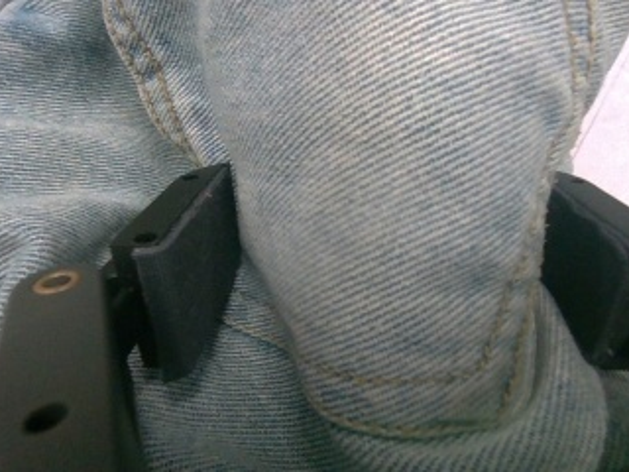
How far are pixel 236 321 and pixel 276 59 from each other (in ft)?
0.171

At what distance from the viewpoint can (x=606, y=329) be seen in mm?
72

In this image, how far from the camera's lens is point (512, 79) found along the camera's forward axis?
0.196 feet

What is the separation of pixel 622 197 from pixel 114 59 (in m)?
0.167

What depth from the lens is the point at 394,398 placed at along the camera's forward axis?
70mm

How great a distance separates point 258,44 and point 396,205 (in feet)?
0.121

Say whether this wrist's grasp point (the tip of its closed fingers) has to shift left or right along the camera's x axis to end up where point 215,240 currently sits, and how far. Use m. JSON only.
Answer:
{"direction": "left", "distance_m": 0.033}

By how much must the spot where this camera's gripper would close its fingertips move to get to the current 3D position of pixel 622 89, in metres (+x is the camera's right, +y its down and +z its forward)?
(0.107, -0.053, 0.050)

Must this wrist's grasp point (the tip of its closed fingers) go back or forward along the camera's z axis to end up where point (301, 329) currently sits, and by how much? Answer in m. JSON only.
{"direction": "back", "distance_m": 0.031}

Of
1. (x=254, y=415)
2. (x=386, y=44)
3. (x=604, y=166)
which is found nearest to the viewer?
(x=386, y=44)

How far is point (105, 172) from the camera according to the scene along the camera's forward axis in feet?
0.303

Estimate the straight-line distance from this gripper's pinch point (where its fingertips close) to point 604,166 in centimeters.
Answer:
10.6

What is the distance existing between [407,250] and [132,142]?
0.221 feet

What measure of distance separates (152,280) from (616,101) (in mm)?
176

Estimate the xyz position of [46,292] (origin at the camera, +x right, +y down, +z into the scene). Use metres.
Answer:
(-0.040, 0.009, 0.068)

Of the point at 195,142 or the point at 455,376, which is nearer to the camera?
the point at 455,376

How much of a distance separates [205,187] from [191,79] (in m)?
0.026

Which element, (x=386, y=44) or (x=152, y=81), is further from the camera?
(x=152, y=81)

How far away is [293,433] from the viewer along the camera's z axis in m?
0.081

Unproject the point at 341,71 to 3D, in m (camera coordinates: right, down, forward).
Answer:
(0.004, -0.024, 0.062)

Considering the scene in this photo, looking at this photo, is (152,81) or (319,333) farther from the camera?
(152,81)

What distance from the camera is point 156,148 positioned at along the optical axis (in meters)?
0.099

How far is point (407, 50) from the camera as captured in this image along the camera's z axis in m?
0.059

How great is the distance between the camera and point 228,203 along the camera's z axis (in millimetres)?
91

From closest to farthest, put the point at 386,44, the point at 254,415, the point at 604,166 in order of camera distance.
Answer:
the point at 386,44 → the point at 254,415 → the point at 604,166

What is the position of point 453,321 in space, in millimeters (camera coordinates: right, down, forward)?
(23, 14, 68)

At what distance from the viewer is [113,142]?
9.5cm
